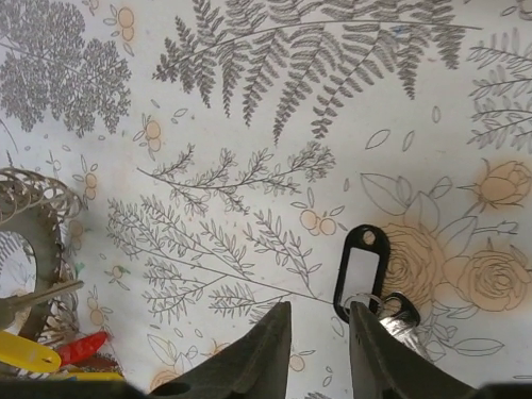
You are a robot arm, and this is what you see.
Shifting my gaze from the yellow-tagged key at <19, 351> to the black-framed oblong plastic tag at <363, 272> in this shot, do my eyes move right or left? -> right
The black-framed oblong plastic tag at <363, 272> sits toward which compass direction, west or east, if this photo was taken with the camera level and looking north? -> east
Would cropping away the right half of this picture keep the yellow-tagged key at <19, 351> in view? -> yes
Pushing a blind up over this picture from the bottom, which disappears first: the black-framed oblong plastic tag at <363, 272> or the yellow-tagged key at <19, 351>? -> the yellow-tagged key
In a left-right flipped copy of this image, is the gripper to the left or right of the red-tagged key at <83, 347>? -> left
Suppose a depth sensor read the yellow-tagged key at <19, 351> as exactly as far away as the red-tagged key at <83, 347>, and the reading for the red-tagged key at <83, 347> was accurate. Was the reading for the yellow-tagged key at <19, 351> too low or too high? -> too high
